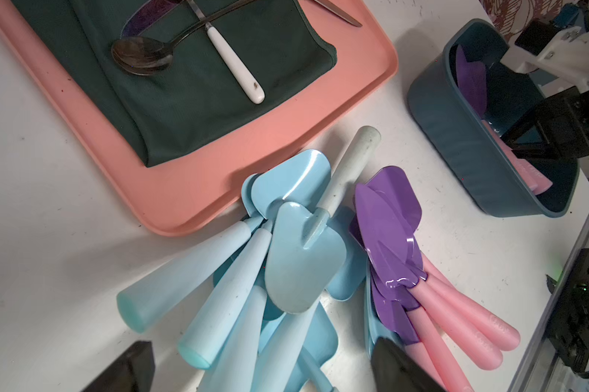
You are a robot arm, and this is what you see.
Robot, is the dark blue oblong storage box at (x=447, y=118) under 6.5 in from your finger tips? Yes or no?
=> No
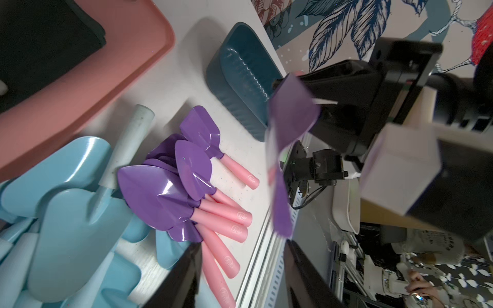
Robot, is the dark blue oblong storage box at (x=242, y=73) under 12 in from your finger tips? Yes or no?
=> No
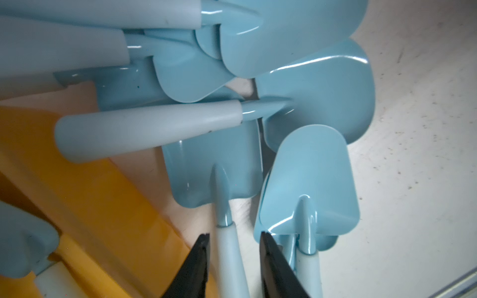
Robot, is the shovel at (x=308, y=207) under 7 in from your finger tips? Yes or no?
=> Yes
